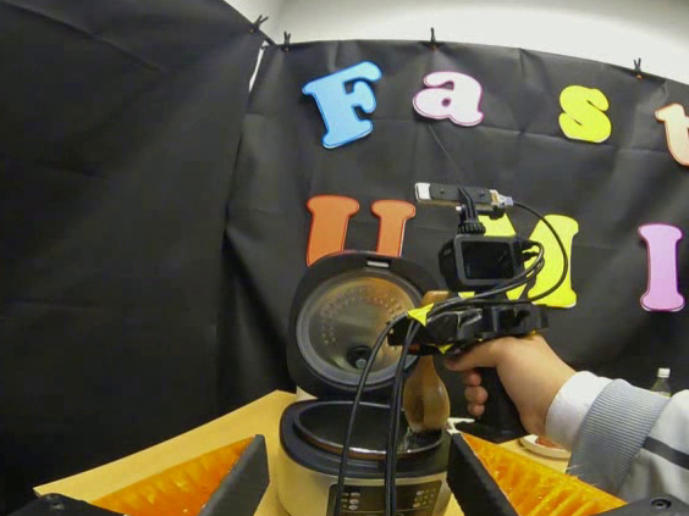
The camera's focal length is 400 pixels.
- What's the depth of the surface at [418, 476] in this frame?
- 322 millimetres.
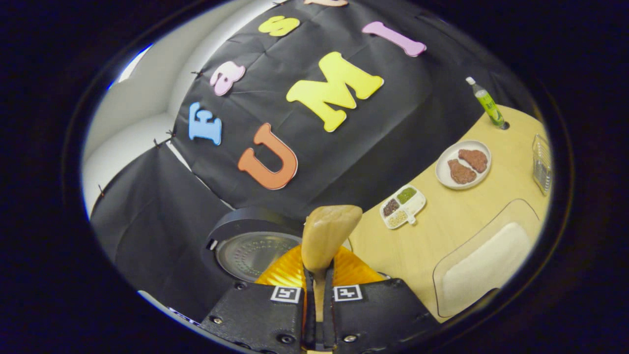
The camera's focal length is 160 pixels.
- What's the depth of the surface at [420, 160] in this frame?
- 586 millimetres.
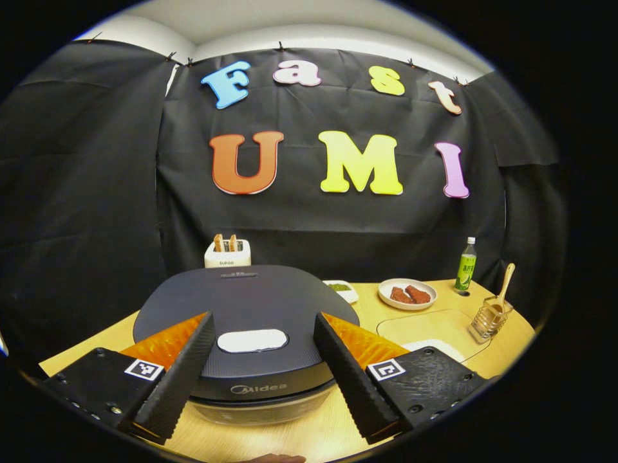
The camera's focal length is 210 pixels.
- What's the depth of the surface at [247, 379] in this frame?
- 90 millimetres.
